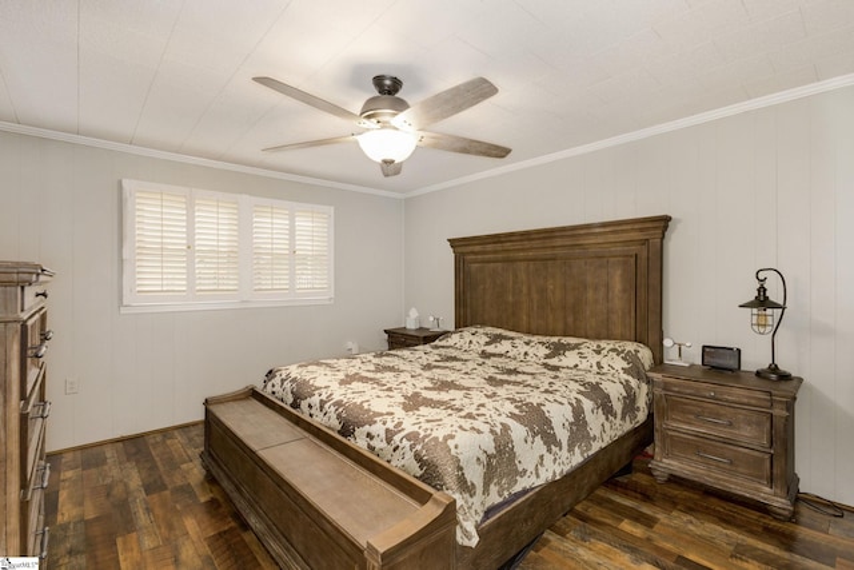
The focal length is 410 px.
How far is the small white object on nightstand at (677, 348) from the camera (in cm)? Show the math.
Endpoints: (663, 346), (692, 346)
Physical size ≈ 21.2 cm
Size in pixels = 692 − 663 = 29 px
Distance = focal length × physical size / size in pixels = 410 × 21.2 / 29 = 299.7 cm
